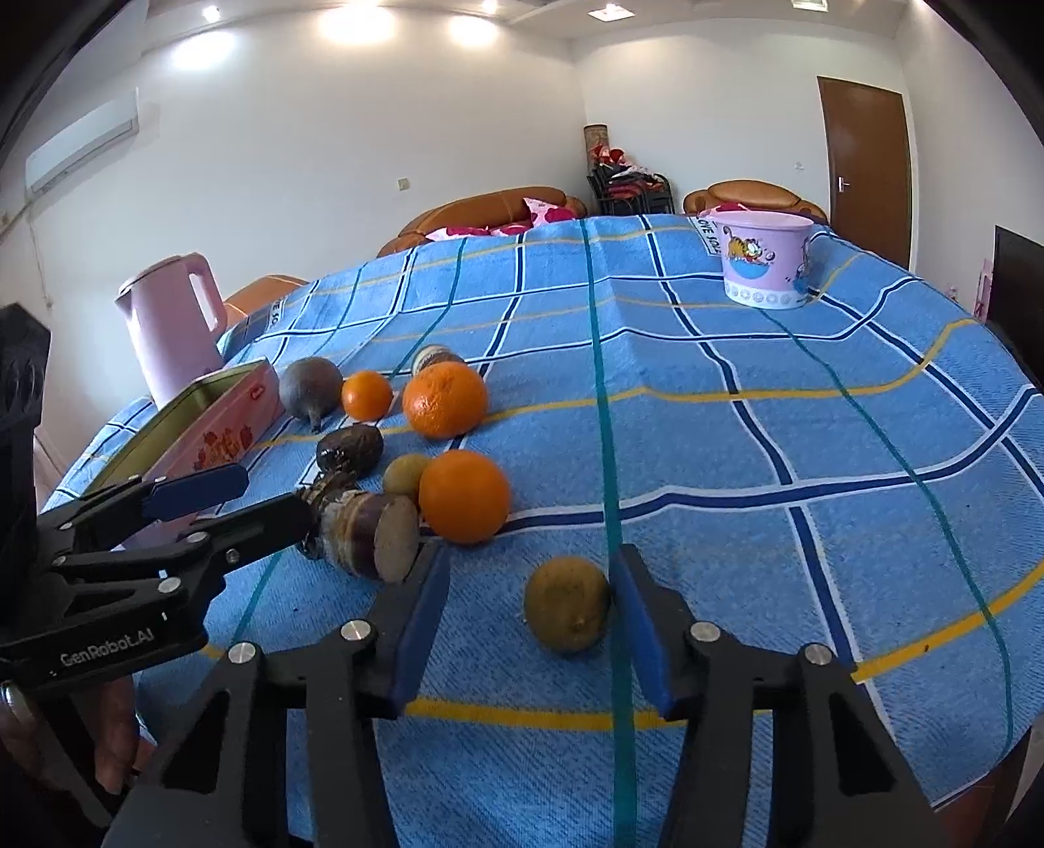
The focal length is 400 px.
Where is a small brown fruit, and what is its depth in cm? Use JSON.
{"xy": [566, 604], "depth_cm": 10.4}
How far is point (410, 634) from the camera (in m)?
0.08
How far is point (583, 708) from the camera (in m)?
0.09
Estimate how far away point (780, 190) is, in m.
2.47
